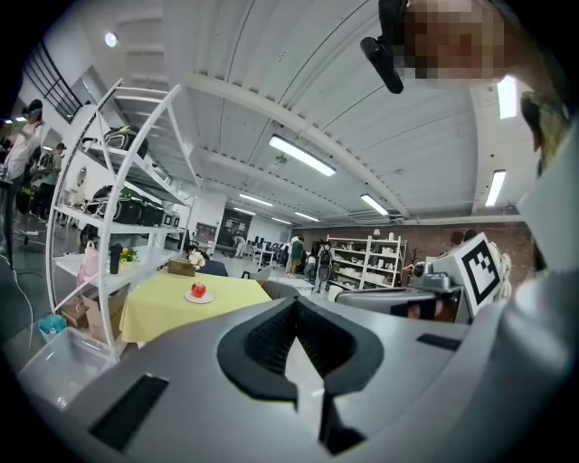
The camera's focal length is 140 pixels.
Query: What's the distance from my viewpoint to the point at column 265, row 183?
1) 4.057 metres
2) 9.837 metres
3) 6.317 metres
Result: 1
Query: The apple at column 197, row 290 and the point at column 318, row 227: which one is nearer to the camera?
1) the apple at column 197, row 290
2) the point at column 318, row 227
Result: 1
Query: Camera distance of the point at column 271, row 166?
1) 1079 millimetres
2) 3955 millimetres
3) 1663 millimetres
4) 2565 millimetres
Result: 4
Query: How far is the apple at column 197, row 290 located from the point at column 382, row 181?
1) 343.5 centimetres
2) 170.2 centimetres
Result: 1
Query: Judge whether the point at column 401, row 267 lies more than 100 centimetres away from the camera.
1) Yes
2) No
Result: 1
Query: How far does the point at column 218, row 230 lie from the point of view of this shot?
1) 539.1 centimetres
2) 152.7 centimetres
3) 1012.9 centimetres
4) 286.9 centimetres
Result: 1
